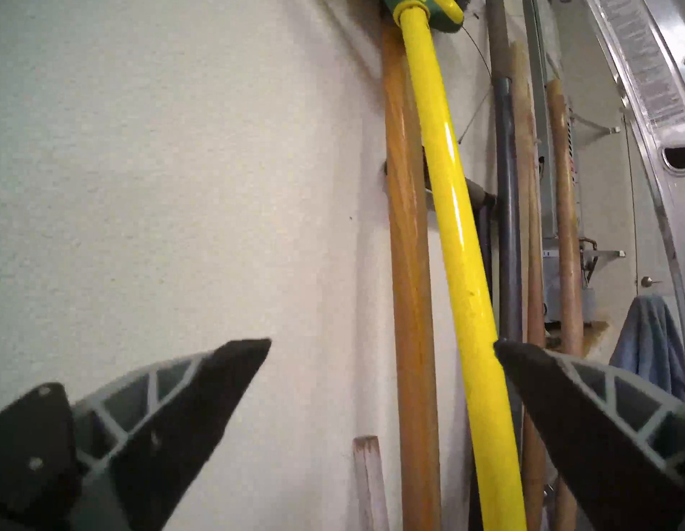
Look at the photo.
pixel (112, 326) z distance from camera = 19.8 cm
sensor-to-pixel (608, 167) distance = 217.8 cm
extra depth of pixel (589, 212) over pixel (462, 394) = 178.3 cm
